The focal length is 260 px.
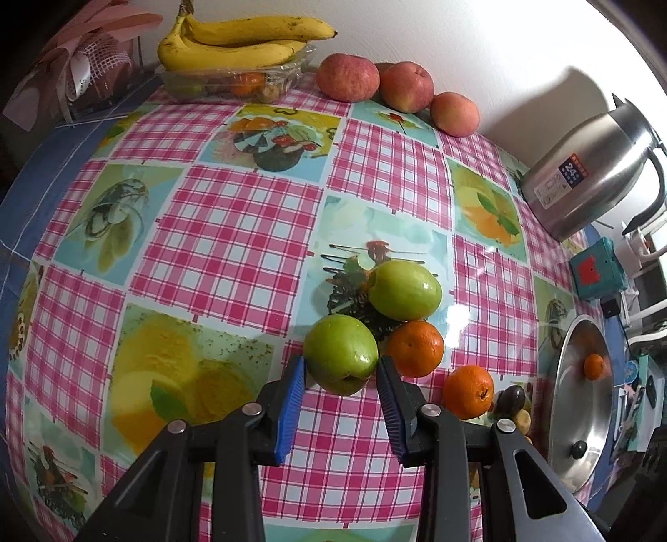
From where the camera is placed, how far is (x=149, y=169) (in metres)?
0.17

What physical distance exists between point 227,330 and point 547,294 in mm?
338

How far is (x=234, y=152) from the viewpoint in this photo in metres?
0.19

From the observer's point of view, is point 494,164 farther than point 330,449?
Yes

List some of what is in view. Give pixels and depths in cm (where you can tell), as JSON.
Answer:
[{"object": "green fruit", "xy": [340, 359], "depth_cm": 11.5}, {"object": "steel kettle", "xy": [592, 171]}]

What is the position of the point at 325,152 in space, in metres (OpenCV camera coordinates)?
(-0.012, -0.132, 0.215)

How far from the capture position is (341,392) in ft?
0.40

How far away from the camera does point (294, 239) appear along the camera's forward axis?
0.595 feet

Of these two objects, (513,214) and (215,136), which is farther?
(513,214)

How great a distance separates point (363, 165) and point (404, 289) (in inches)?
5.42

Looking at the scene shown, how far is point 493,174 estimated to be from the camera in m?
0.28

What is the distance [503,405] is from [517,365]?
0.05 metres

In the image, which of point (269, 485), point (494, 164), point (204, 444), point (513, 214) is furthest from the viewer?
point (494, 164)

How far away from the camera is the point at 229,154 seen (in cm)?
19.1

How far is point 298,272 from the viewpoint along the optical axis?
175 millimetres

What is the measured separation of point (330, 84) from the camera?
230mm

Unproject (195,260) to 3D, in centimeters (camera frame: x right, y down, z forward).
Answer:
(-10.0, -2.3, 15.9)

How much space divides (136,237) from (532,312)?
1.249 feet
